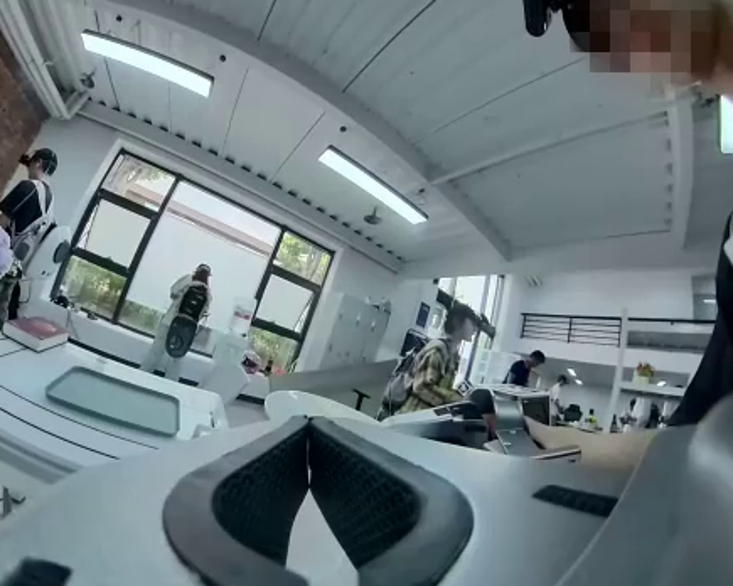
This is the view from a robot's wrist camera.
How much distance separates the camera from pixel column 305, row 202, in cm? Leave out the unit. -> 351.6
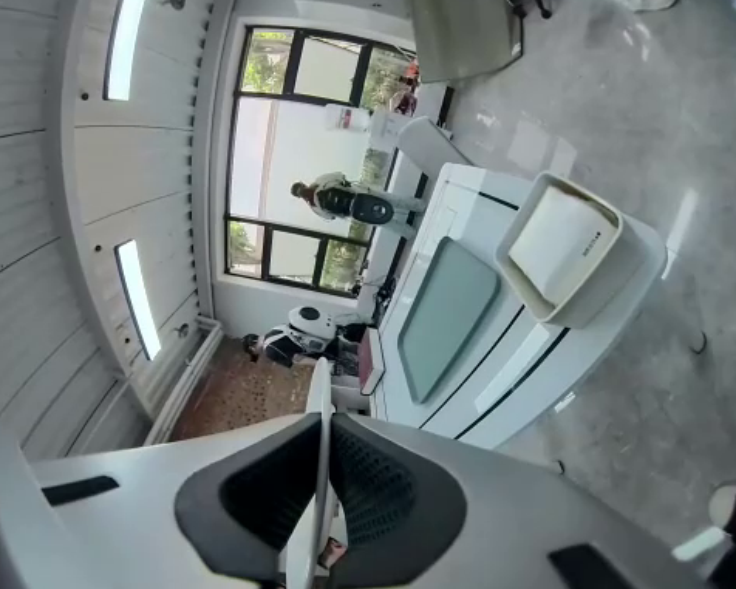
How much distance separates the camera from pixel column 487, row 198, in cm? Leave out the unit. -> 43.0
